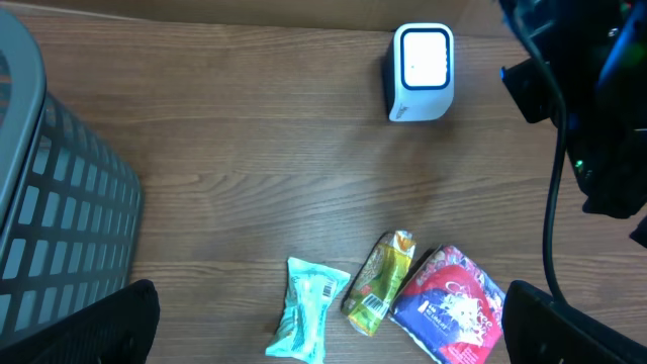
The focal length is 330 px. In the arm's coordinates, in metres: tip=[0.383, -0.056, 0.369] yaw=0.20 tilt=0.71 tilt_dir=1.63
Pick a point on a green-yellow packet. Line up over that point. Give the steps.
Green-yellow packet: pixel (379, 283)
Going straight down, the gripper lands at: (293, 272)
Error right in the picture ~ 0.109 m
Error up in the picture ~ -0.013 m
Picture right, in the arm's axes = (cos(yaw), sin(yaw)) = (cos(0.20), sin(0.20)) = (0.980, 0.199)
Picture up, in the arm's axes = (-sin(yaw), cos(yaw)) = (-0.199, 0.980)
Move = error right * picture right + error up * picture up = 0.109 * (0.980, 0.199) + (-0.013) * (-0.199, 0.980) = (0.109, 0.009) m
New position = tip + move = (0.383, -0.056) + (0.109, 0.009) = (0.492, -0.047) m
Distance to move = sqrt(0.109**2 + 0.009**2) = 0.109 m
Lined up to begin with (within 0.02 m)? 0.109 >= 0.02, so no
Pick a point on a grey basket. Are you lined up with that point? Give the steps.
Grey basket: pixel (51, 202)
Going straight down, the gripper lands at: (293, 272)
Error right in the picture ~ -0.191 m
Error up in the picture ~ 0.053 m
Picture right, in the arm's axes = (cos(yaw), sin(yaw)) = (cos(0.20), sin(0.20)) = (0.980, 0.199)
Picture up, in the arm's axes = (-sin(yaw), cos(yaw)) = (-0.199, 0.980)
Move = error right * picture right + error up * picture up = -0.191 * (0.980, 0.199) + 0.053 * (-0.199, 0.980) = (-0.198, 0.014) m
New position = tip + move = (0.383, -0.056) + (-0.198, 0.014) = (0.185, -0.042) m
Distance to move = sqrt((-0.198)**2 + 0.014**2) = 0.198 m
Lined up (within 0.02 m)? 0.198 >= 0.02, so no
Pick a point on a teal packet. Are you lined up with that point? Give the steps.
Teal packet: pixel (307, 310)
Going straight down, the gripper lands at: (293, 272)
Error right in the picture ~ 0.019 m
Error up in the picture ~ -0.048 m
Picture right, in the arm's axes = (cos(yaw), sin(yaw)) = (cos(0.20), sin(0.20)) = (0.980, 0.199)
Picture up, in the arm's axes = (-sin(yaw), cos(yaw)) = (-0.199, 0.980)
Move = error right * picture right + error up * picture up = 0.019 * (0.980, 0.199) + (-0.048) * (-0.199, 0.980) = (0.028, -0.043) m
New position = tip + move = (0.383, -0.056) + (0.028, -0.043) = (0.411, -0.099) m
Distance to move = sqrt(0.028**2 + (-0.043)**2) = 0.051 m
Lined up (within 0.02 m)? 0.051 >= 0.02, so no
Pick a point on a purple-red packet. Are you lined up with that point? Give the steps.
Purple-red packet: pixel (451, 302)
Going straight down, the gripper lands at: (293, 272)
Error right in the picture ~ 0.196 m
Error up in the picture ~ -0.036 m
Picture right, in the arm's axes = (cos(yaw), sin(yaw)) = (cos(0.20), sin(0.20)) = (0.980, 0.199)
Picture up, in the arm's axes = (-sin(yaw), cos(yaw)) = (-0.199, 0.980)
Move = error right * picture right + error up * picture up = 0.196 * (0.980, 0.199) + (-0.036) * (-0.199, 0.980) = (0.199, 0.004) m
New position = tip + move = (0.383, -0.056) + (0.199, 0.004) = (0.582, -0.052) m
Distance to move = sqrt(0.199**2 + 0.004**2) = 0.199 m
Lined up (within 0.02 m)? 0.199 >= 0.02, so no
